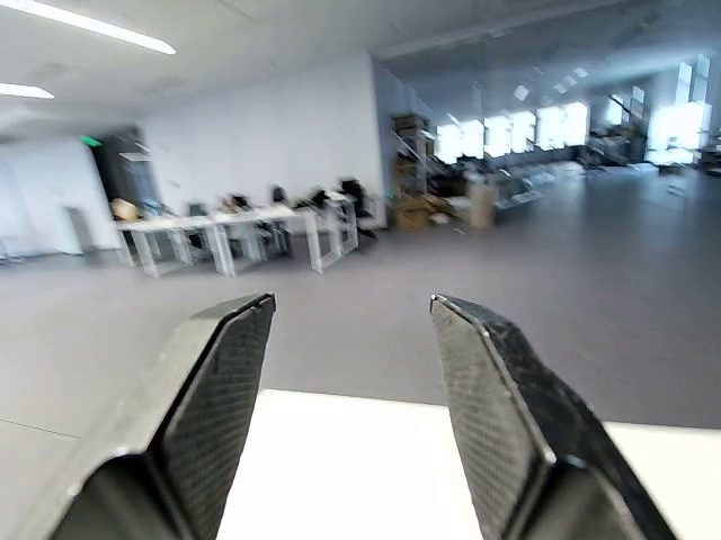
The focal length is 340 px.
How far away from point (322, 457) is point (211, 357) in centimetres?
39.9

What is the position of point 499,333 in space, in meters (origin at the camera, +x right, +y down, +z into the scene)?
(0.028, 0.009, 0.069)

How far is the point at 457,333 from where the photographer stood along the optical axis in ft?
0.265

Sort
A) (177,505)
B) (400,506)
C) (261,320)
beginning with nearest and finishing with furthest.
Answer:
(177,505), (261,320), (400,506)

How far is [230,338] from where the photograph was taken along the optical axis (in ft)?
0.236

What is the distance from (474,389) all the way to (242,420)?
5.1 centimetres

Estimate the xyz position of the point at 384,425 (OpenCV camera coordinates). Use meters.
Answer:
(0.030, 0.181, 0.450)

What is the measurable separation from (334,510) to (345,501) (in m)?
0.014

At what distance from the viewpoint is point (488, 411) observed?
6.4 centimetres

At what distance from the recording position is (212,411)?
0.064 meters

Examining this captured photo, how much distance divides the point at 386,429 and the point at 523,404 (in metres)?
0.421

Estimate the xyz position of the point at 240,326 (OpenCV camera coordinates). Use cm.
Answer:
(-2.8, 0.9, 7.7)

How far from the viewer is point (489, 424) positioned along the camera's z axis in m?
0.064

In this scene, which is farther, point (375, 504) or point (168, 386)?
point (375, 504)

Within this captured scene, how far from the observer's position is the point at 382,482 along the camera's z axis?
37.1cm

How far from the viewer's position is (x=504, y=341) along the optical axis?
67 mm

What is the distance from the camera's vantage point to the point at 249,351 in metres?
0.082

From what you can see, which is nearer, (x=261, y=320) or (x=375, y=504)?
(x=261, y=320)

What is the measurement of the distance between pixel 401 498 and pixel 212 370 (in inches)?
14.01

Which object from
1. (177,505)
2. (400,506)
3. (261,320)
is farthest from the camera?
(400,506)

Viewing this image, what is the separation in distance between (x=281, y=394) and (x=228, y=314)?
500 mm

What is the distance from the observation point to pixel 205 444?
0.062 meters

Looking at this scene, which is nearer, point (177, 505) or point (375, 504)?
point (177, 505)
